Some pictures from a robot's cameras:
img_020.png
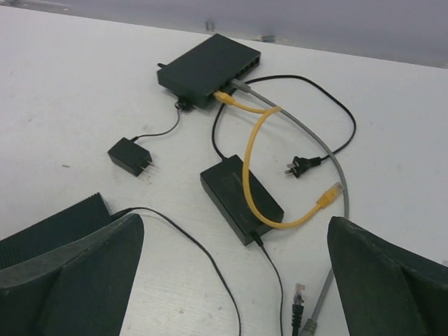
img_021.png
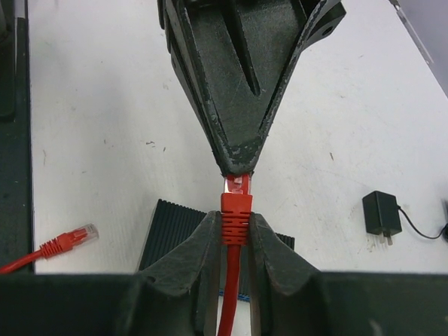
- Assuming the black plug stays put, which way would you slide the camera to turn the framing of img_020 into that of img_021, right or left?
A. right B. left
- B
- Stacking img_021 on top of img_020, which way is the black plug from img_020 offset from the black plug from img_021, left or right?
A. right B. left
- B
